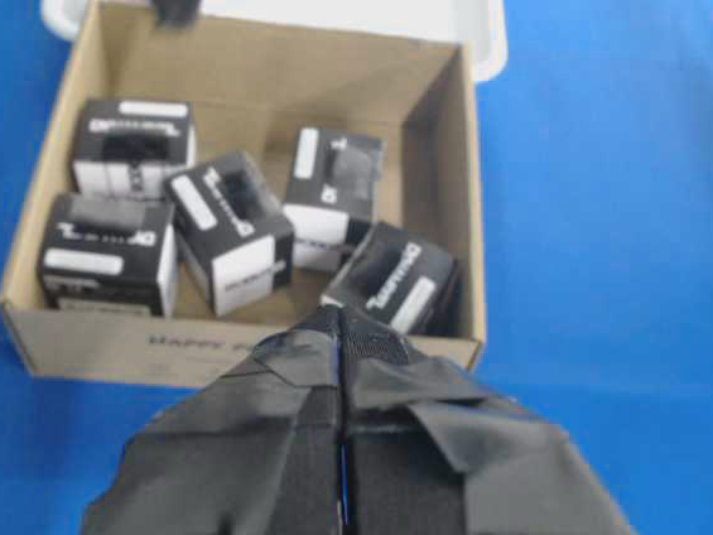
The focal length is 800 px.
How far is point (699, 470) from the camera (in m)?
0.42
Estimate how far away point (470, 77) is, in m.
0.46
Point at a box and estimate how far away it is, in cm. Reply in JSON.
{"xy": [236, 236], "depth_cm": 40.3}
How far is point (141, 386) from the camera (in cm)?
41.2
